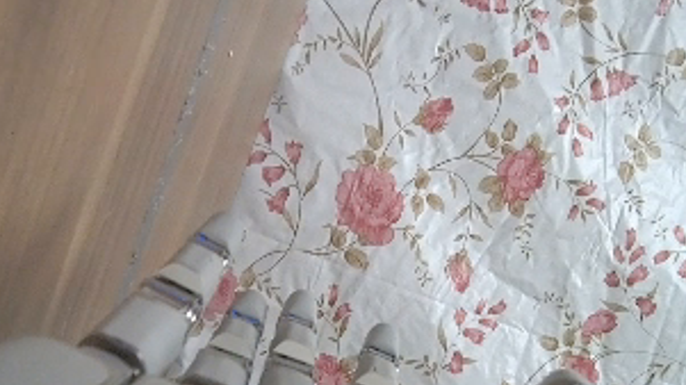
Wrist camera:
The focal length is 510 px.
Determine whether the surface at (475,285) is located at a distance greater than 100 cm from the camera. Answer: no
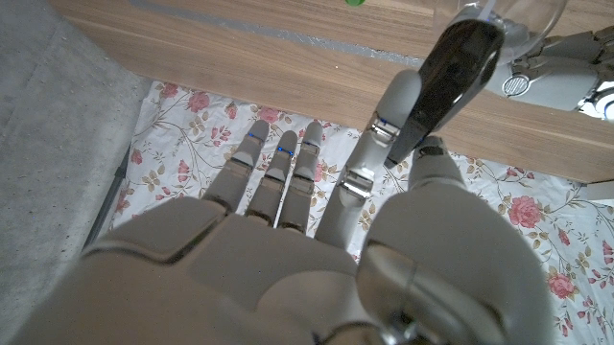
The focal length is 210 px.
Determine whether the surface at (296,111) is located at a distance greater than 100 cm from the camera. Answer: no
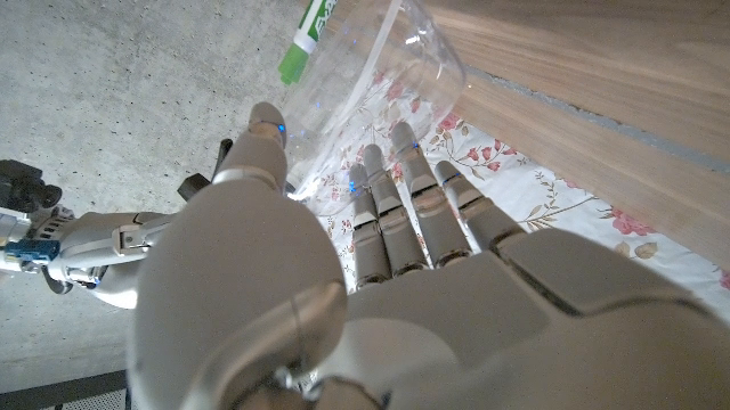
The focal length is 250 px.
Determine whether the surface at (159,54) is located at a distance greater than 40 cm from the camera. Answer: yes
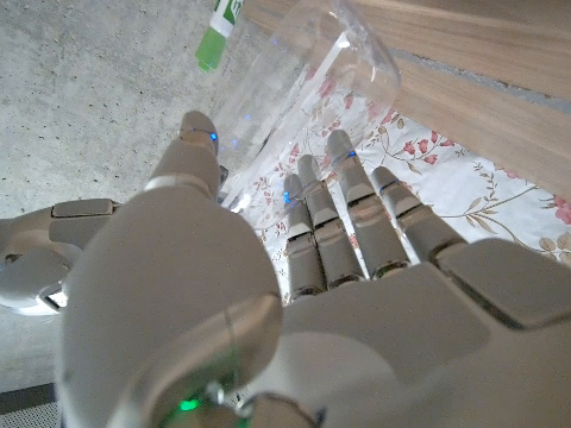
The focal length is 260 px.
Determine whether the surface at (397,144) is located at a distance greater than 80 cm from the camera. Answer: no
